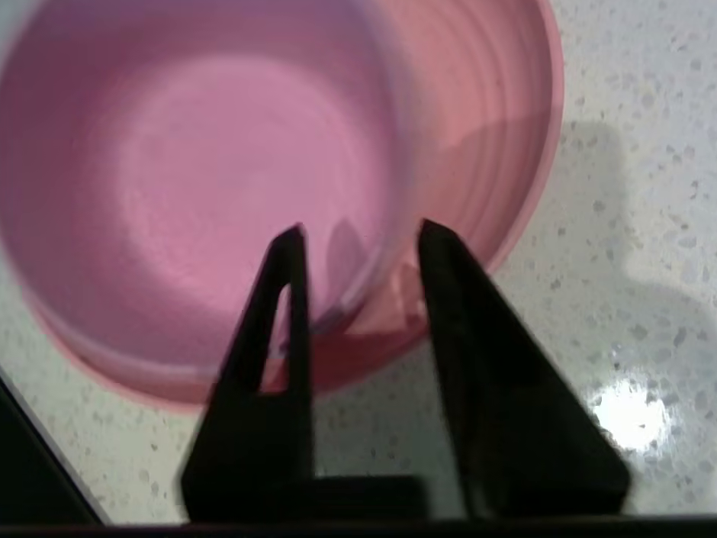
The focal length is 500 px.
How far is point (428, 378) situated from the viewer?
0.526 ft

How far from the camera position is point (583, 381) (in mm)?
151

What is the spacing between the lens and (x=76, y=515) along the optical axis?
0.559 ft

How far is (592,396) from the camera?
0.15 m

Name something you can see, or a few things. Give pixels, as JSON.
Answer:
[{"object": "matching pink plate", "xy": [498, 130]}]

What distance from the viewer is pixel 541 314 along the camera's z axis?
0.16 metres

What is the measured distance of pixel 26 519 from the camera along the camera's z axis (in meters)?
0.17
